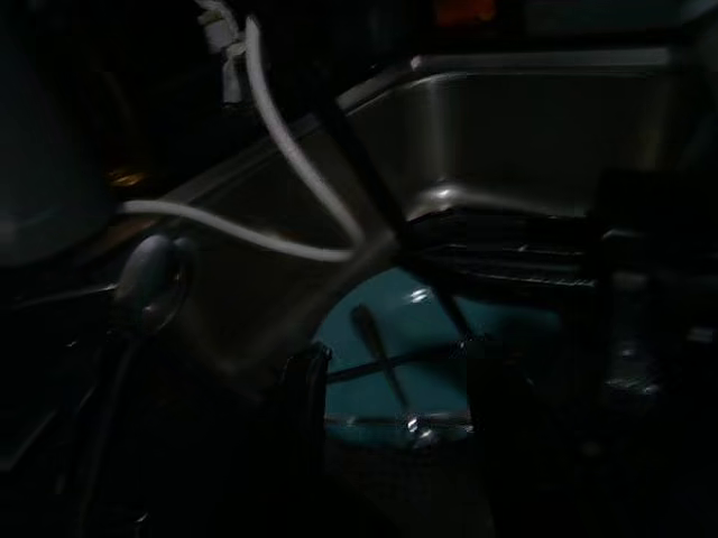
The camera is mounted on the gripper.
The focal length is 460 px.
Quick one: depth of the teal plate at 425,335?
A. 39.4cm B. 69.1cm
A
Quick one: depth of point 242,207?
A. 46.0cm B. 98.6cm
A
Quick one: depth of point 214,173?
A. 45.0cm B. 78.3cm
A
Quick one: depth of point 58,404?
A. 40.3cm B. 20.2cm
B
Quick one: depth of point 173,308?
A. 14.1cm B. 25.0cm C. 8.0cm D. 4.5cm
B
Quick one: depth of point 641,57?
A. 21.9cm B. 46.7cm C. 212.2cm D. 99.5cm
B
